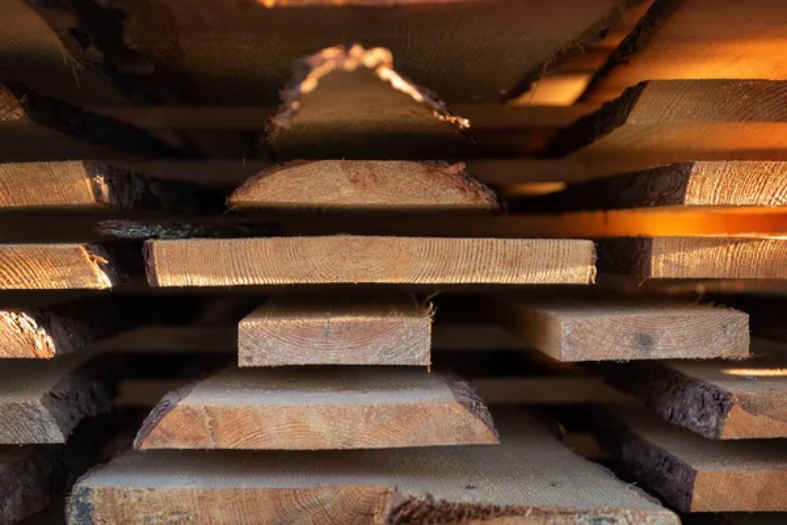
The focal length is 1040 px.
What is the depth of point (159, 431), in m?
0.536
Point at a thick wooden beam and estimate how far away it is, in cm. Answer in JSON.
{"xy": [367, 486], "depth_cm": 55.0}
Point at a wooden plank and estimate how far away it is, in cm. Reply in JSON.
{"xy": [366, 263], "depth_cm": 54.9}
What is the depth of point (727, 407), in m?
0.552
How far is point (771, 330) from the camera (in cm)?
67.0
